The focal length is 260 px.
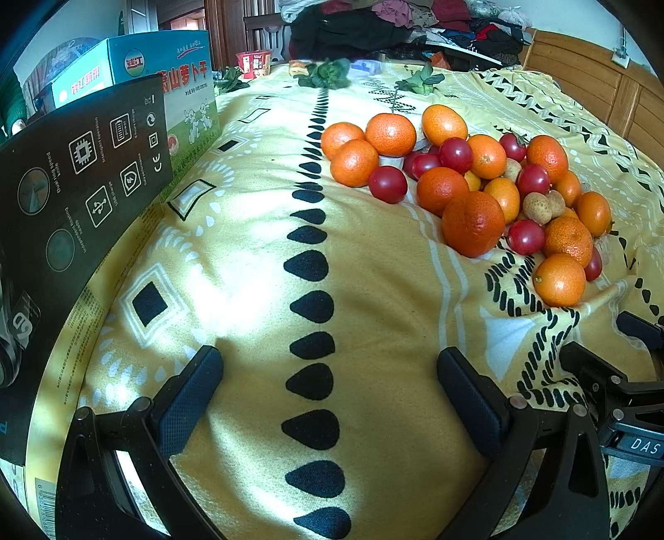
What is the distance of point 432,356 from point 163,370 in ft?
0.352

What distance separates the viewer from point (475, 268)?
11.3 cm

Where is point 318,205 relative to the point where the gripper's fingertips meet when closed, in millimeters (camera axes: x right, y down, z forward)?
(-7, -73, 1)

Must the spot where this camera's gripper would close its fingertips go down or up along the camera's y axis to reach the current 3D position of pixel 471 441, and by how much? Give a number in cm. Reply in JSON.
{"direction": "down", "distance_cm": 2.0}

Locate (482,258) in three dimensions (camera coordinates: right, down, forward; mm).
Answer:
(87, -11, 129)

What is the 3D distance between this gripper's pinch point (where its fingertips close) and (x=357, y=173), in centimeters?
11.4

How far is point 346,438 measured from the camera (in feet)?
0.224

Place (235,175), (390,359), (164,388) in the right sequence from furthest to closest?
(235,175)
(390,359)
(164,388)

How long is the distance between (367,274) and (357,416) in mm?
59

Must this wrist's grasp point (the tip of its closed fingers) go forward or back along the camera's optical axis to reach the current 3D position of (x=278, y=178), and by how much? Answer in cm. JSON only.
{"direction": "forward", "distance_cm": 3.2}

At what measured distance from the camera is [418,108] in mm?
351

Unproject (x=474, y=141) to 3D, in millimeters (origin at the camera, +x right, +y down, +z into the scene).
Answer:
(107, -102, 149)

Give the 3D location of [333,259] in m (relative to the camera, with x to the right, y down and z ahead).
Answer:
(0.001, -0.008, 0.112)

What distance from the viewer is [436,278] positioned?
0.111 m

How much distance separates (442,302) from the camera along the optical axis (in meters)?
0.104

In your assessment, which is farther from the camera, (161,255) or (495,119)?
(495,119)

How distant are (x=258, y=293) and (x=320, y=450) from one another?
0.066 m

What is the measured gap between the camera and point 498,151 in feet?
0.470

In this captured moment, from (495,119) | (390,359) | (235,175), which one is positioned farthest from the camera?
(495,119)

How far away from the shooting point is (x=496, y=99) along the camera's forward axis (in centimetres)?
52.8

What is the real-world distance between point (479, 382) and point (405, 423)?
0.028m

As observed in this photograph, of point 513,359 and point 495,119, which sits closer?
point 513,359

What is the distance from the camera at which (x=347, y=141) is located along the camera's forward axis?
172 millimetres

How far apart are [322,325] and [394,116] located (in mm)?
164

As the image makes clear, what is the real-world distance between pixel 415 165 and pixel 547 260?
4.50 inches

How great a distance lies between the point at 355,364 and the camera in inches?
3.36

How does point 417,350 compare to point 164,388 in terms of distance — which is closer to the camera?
point 164,388
